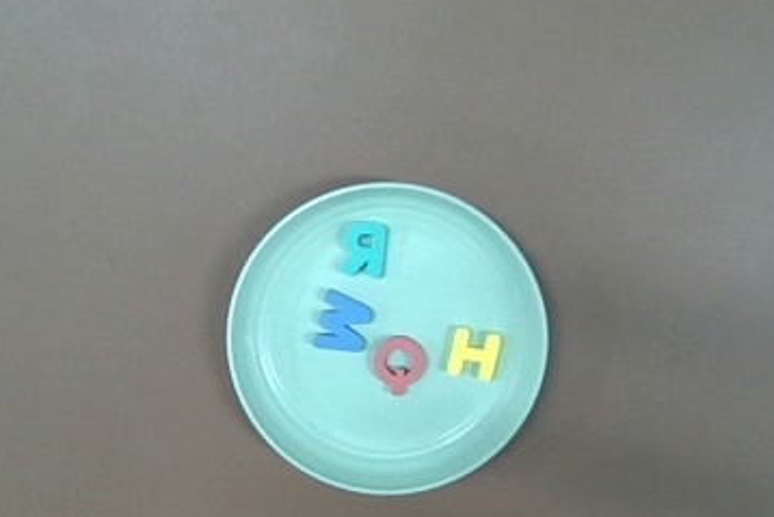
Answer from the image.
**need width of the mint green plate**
Approximately 19.9 centimetres

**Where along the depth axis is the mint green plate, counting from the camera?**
Approximately 55.8 centimetres

